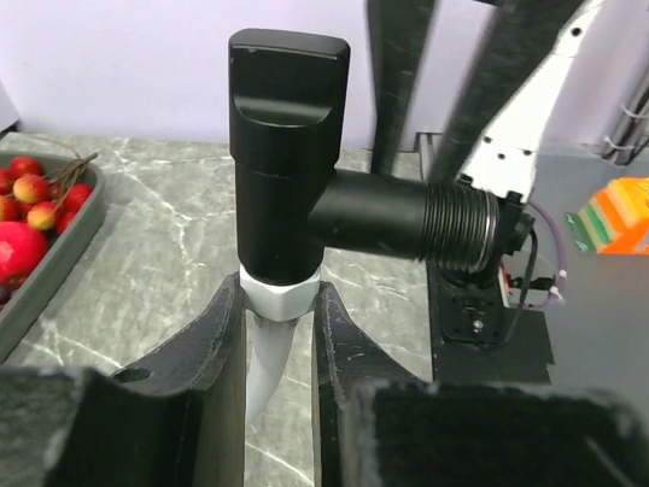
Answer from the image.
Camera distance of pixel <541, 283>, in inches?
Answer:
Approx. 22 in
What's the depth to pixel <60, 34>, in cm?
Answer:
Approx. 71 cm
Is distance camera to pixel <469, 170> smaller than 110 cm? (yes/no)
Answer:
Yes
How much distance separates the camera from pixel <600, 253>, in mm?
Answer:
Approx. 600 mm
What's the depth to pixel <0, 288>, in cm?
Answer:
Approx. 52 cm
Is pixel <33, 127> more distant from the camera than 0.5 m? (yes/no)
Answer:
Yes
